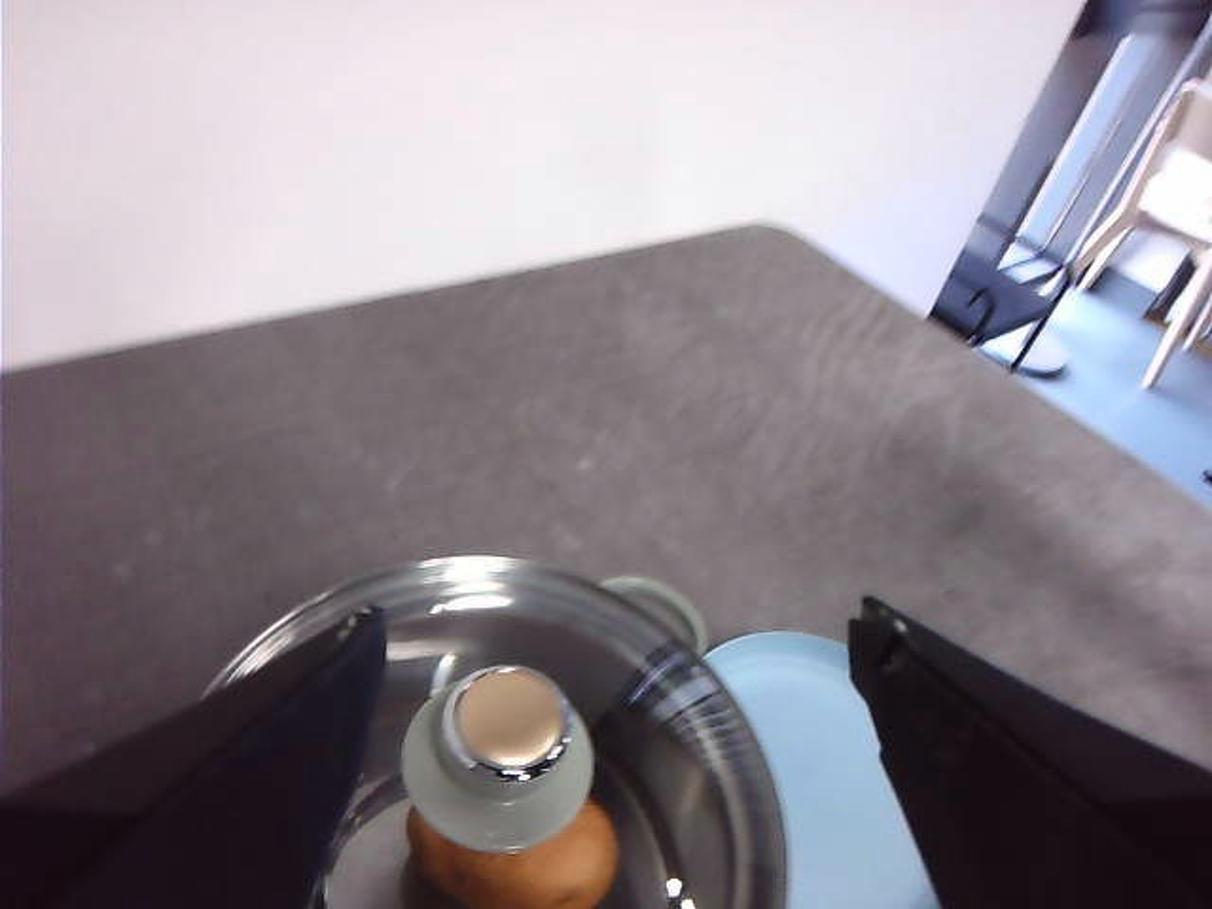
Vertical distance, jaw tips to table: 359 millimetres
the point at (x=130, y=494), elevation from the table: 0 millimetres
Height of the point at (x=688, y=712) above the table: 117 millimetres
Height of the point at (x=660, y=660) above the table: 121 millimetres
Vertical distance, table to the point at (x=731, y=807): 117 millimetres
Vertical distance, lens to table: 463 millimetres
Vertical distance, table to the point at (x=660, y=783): 85 millimetres
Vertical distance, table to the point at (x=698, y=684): 125 millimetres
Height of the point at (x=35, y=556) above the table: 0 millimetres
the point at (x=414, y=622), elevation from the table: 121 millimetres
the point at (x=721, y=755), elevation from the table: 120 millimetres
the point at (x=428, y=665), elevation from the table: 104 millimetres
